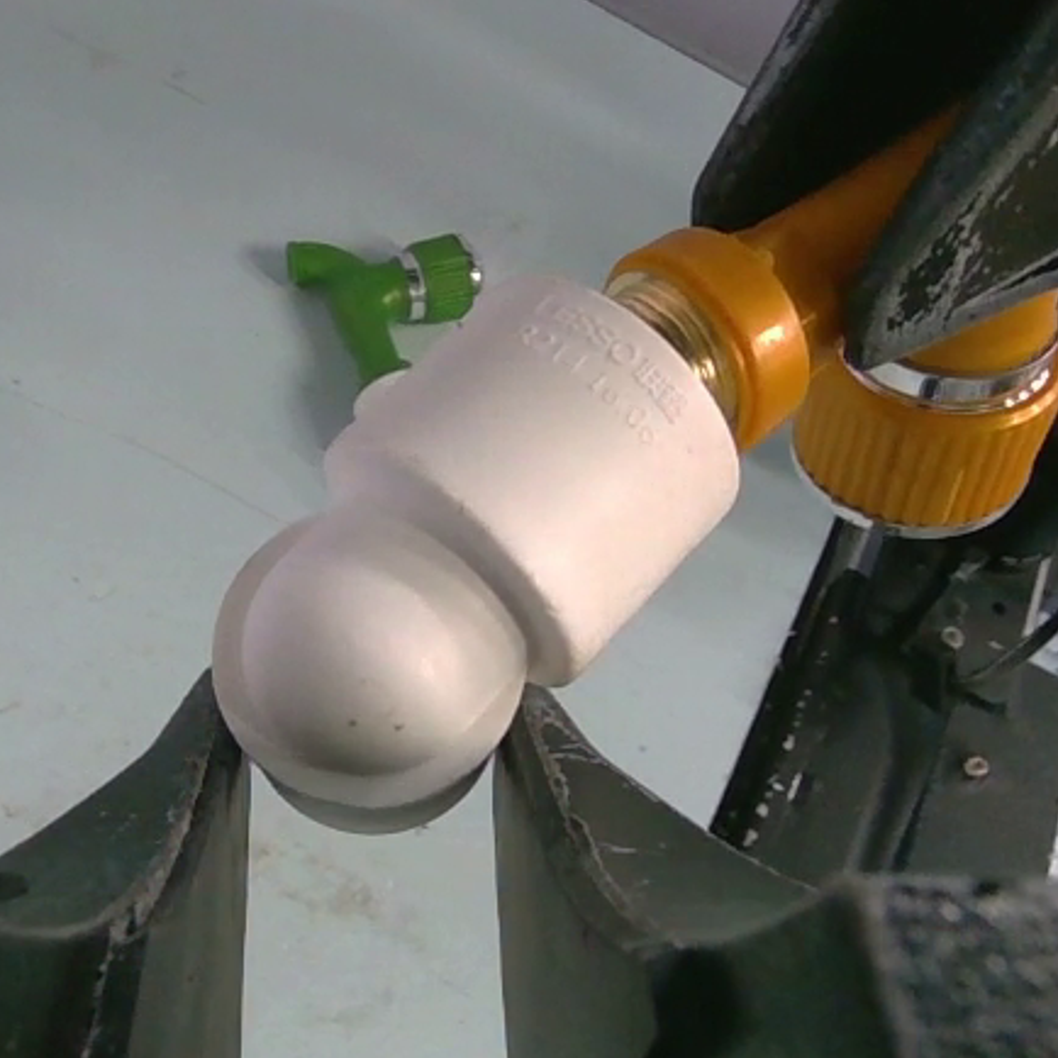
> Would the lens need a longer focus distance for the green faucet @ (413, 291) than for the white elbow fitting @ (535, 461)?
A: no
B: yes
B
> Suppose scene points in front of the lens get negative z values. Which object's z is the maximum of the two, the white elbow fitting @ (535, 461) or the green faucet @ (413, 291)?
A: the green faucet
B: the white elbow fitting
B
